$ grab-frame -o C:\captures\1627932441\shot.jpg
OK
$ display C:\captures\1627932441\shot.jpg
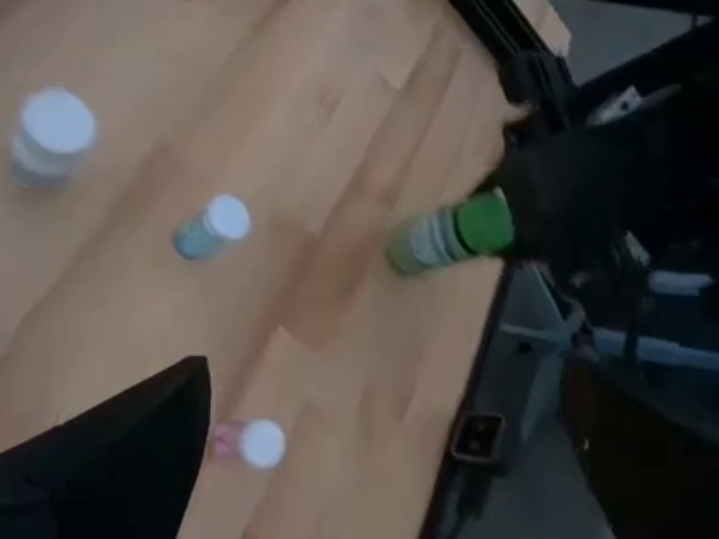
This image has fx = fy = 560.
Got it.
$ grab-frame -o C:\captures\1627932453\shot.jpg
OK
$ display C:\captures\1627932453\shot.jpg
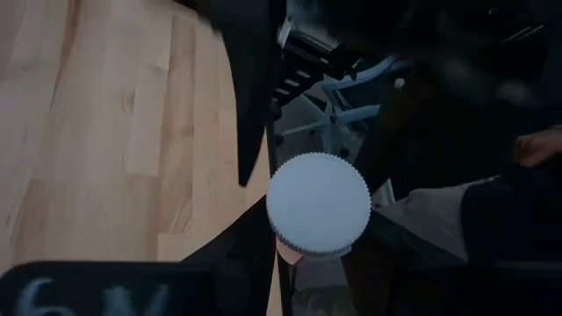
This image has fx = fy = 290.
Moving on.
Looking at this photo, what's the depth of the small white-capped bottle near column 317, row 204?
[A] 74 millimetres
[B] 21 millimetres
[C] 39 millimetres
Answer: A
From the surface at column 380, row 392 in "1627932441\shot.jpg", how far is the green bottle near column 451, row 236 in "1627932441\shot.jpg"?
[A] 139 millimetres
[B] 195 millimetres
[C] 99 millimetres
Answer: A
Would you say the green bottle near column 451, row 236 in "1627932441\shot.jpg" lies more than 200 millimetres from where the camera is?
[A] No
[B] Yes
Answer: B
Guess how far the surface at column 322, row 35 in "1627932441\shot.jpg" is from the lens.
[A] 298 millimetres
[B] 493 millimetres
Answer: B
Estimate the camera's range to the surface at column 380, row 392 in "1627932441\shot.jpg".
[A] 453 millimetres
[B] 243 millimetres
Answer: A
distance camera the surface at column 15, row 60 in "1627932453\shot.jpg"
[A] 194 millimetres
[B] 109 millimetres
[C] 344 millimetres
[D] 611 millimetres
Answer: C
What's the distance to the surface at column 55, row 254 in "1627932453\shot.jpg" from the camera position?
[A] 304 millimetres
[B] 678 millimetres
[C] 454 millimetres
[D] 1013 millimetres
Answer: A
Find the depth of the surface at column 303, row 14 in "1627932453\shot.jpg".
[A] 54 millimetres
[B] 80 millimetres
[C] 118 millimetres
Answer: C
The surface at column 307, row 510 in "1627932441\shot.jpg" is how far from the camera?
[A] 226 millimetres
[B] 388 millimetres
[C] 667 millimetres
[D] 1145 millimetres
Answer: B
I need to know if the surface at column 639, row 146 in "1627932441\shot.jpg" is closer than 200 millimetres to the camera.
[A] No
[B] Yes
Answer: A
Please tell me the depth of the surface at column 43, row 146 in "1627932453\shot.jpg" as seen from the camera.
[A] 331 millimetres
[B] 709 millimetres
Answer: A
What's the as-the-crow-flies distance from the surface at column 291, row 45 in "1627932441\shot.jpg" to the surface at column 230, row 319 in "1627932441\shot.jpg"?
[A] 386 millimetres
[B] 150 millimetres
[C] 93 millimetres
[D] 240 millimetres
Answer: D
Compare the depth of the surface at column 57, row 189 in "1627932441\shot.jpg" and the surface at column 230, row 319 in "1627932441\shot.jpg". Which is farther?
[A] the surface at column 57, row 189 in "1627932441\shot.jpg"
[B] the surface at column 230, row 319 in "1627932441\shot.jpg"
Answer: B
